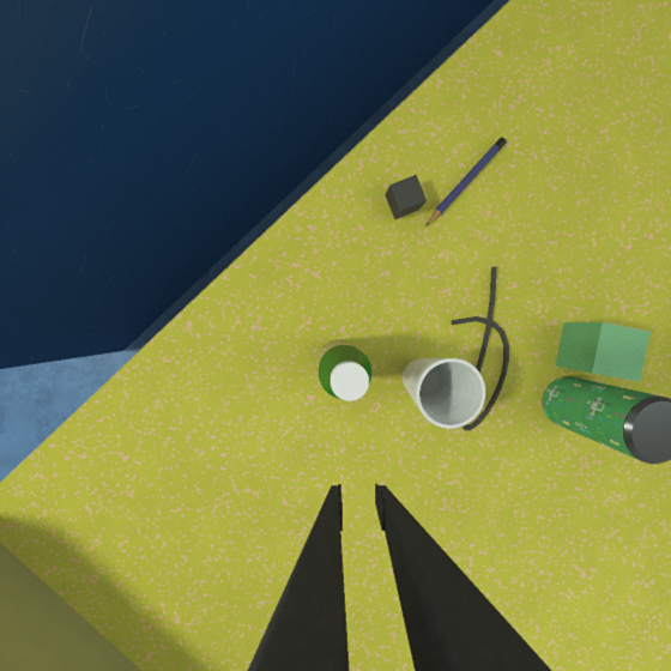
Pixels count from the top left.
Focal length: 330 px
The z-distance from the camera to the can at (x=612, y=417) is 0.323 metres.
The camera's distance to the cube at (x=405, y=197) is greater than its distance to the bottle at (x=346, y=373) by 0.118 metres.
Of the pencil at (x=467, y=179) and the spot at (x=354, y=16), nearest the camera position is the pencil at (x=467, y=179).
The can at (x=612, y=417) and the pencil at (x=467, y=179) sit about 0.305 metres from each other.
